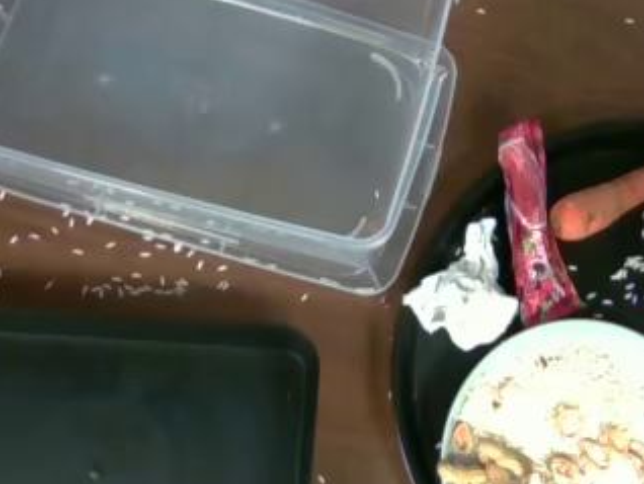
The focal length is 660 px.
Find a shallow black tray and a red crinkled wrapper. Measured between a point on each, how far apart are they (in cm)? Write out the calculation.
Shallow black tray: pixel (15, 418), depth ≈ 40.5 cm
Red crinkled wrapper: pixel (545, 288), depth ≈ 43.7 cm
Gap across the image ≈ 34.5 cm
Depth gap = 43.7 - 40.5 = 3.2 cm
Total distance = sqrt(gap across the image^2 + depth gap^2) = sqrt(34.5^2 + 3.2^2) = 34.6 cm
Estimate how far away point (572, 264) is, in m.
0.459
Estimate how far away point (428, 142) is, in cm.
46.2
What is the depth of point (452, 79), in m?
0.470
